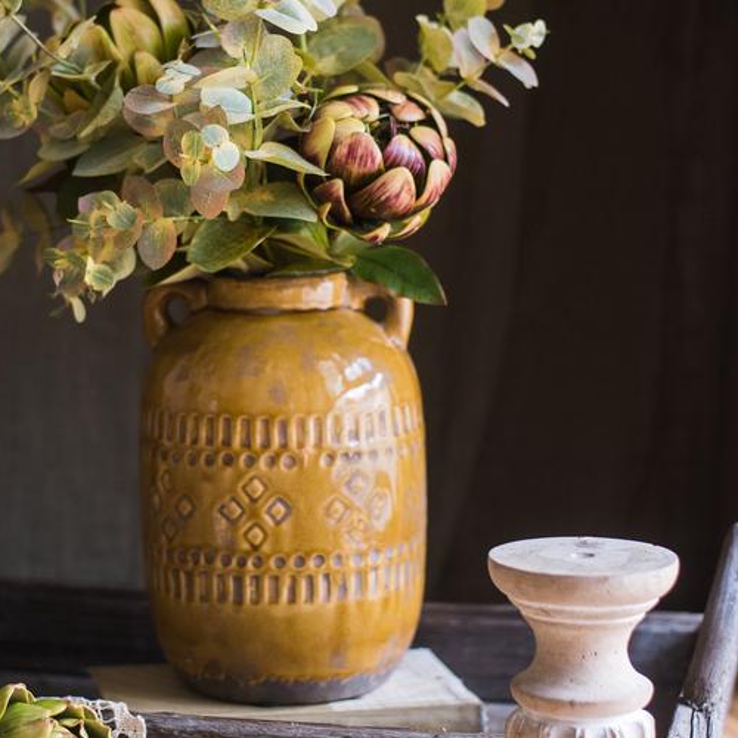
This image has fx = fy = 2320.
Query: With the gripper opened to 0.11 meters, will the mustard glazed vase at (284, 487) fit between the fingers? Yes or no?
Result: No
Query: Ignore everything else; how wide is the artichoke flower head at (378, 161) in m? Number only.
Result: 0.08
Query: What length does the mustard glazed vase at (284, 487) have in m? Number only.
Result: 0.23
